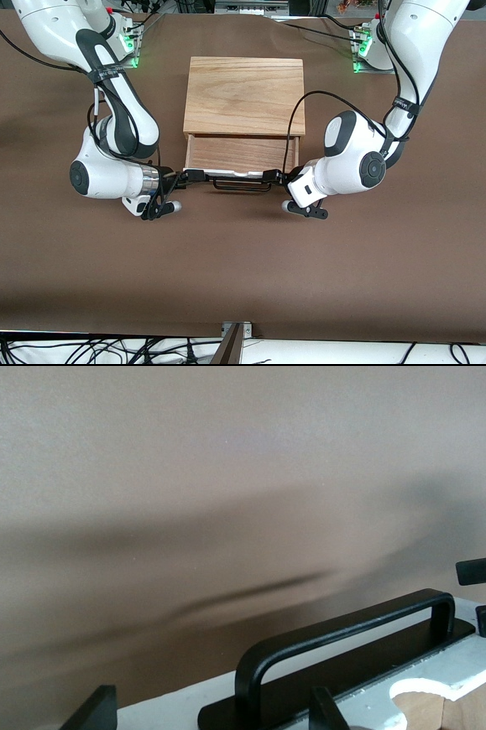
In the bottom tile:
What is the forward (approach-axis) distance from the jaw tips to the handle located at <340, 634> in cm? Answer: 0.8
Does the handle located at <340, 634> lie left or right of the jaws? Answer: right
How much up or down, in end-effector terms, separates the jaws' aim from the handle located at <340, 634> in cm? Count up as positive. Answer: +2.8
